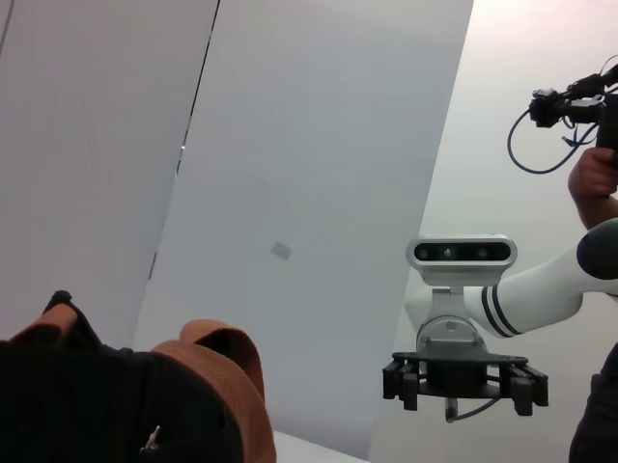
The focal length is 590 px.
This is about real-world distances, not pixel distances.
What is the direct line distance between the point at (297,263) and the point at (286,260)? 0.02 metres
Looking at this photo, what's the depth of the point at (532,212)? 2.15 metres
From where this photo was taken, how far away is the point at (268,266)? 0.93 metres
Report the depth value at the point at (494,16). 2.27 metres
What's the depth to the point at (474,173)? 2.21 metres
Work out which of the point at (297,263) and the point at (504,225) is closer to the camera. The point at (297,263)
